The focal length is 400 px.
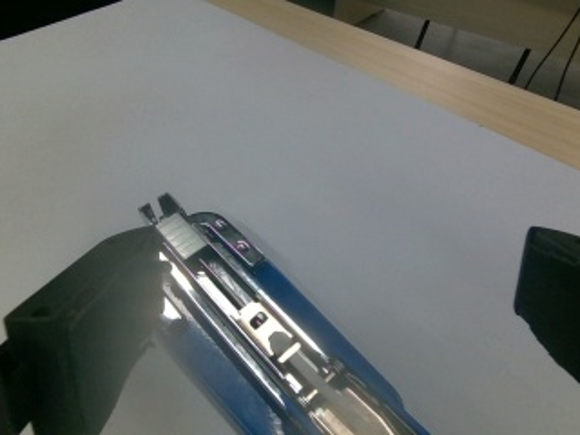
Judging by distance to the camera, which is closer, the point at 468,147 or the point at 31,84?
the point at 468,147

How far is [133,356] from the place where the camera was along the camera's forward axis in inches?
3.08

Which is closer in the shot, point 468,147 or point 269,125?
point 468,147

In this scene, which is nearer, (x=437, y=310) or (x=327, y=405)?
(x=327, y=405)

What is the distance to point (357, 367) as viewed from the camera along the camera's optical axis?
12.8 centimetres

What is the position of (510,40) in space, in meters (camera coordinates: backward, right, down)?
(-1.169, 0.671, -0.538)

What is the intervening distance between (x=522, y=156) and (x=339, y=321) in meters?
0.158

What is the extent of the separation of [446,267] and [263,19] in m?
0.360

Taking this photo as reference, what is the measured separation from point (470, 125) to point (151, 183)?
20.8cm

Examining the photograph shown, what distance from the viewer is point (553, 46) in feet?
3.565

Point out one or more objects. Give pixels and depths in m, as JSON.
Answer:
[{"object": "stapler", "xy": [272, 345], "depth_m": 0.135}]

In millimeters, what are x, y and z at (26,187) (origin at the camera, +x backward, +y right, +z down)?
(-242, -159, -18)

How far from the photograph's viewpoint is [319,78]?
0.306 m

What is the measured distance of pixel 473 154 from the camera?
0.783 ft

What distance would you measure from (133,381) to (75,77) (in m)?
0.272

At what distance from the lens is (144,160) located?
0.252m

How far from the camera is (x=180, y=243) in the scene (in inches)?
6.44

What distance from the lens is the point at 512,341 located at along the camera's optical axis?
161 millimetres
